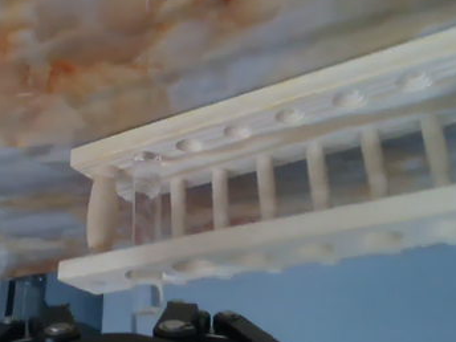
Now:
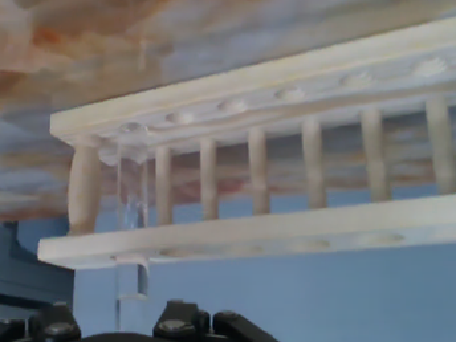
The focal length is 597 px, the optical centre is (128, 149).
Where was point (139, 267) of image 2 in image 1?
[153, 287]
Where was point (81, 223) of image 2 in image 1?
[99, 244]
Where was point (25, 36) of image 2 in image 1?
[45, 69]
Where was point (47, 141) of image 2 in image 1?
[69, 179]
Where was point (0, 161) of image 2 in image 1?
[26, 202]
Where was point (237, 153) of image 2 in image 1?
[248, 185]
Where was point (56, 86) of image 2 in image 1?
[74, 120]
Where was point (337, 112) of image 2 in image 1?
[337, 134]
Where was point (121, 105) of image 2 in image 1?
[135, 136]
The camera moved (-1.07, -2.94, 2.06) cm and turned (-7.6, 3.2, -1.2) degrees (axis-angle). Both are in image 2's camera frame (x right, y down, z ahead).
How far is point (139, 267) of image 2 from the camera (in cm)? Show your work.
Same point in image 1: (153, 287)
Lens distortion: small
Without the rotation = (153, 287) rotated by (7.6, -3.2, 1.2) degrees = (117, 206)
Parallax in y = 206 − 267 = -61 px
Pixels from centre = 206 − 149 = 57 px
Depth = (focal length × move down − pixels from centre × move ahead) ÷ parallax = (597 × (-2.94) − 57 × 2.06) ÷ (-61) = (-1755.18 − 117.42) ÷ (-61) = -1872.6 ÷ (-61) = 30.7 cm
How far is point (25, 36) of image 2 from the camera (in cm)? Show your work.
Same point in image 1: (45, 69)
Lens distortion: small
Without the rotation = (45, 69) rotated by (7.6, -3.2, 1.2) degrees = (10, -17)
Parallax in y = -17 − 36 = -53 px
Pixels from centre = -17 − 149 = -166 px
Depth = (focal length × move down − pixels from centre × move ahead) ÷ parallax = (597 × (-2.94) − (-166) × 2.06) ÷ (-53) = (-1755.18 − (-341.96)) ÷ (-53) = -1413.22 ÷ (-53) = 26.7 cm
